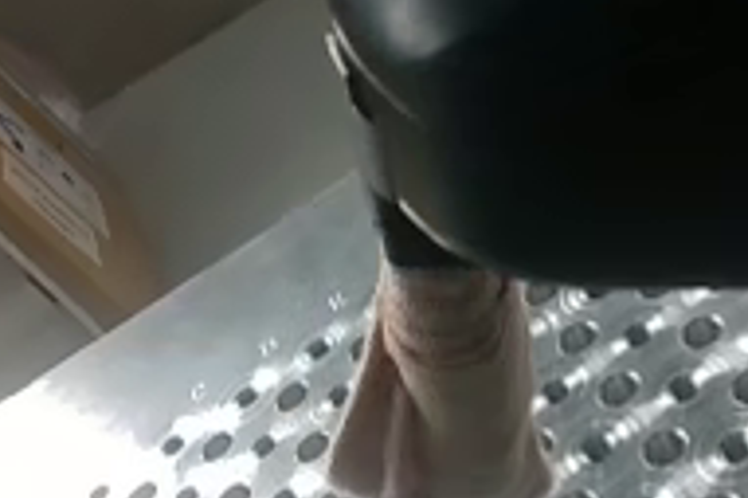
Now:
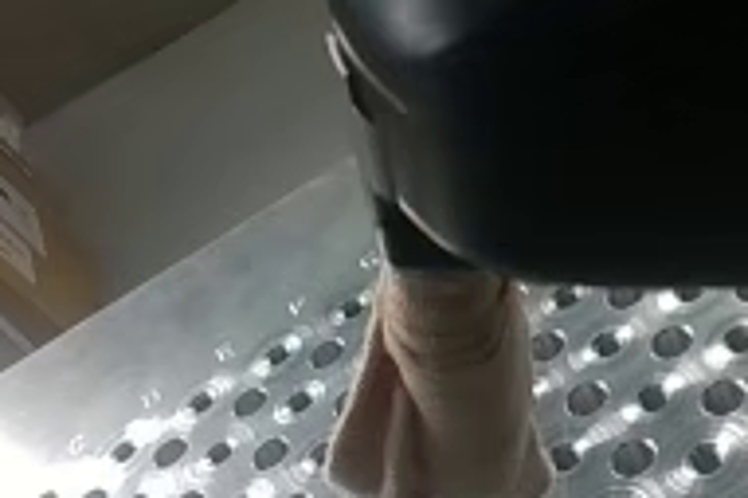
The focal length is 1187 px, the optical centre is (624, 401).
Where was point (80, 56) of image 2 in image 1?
[136, 39]
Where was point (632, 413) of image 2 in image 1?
[663, 403]
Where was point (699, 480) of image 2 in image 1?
[729, 469]
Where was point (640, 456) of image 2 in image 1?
[671, 446]
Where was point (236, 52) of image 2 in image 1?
[288, 30]
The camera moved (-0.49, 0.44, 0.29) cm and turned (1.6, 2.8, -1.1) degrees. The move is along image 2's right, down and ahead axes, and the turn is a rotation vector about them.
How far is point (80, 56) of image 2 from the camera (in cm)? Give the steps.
Match in image 1: (136, 39)
Lens distortion: small
Without the rotation = (136, 39) rotated by (-1.6, -2.8, 1.1) degrees = (78, 58)
Shift in x = 78 − 80 = -2 px, too small to triangulate
Depth by eye ≈ 217.5 cm
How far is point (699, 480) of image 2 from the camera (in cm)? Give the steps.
Match in image 1: (729, 469)
Lens distortion: small
Without the rotation = (729, 469) rotated by (-1.6, -2.8, 1.1) degrees = (669, 504)
Shift in x = 669 − 699 = -30 px
Pixels from centre = 669 − 624 = 45 px
Depth = (focal length × move right − pixels from centre × move ahead) ÷ shift = (1187 × (-0.49) − 45 × 0.29) ÷ (-30) = (-581.63 − 13.05) ÷ (-30) = -594.68 ÷ (-30) = 19.8 cm
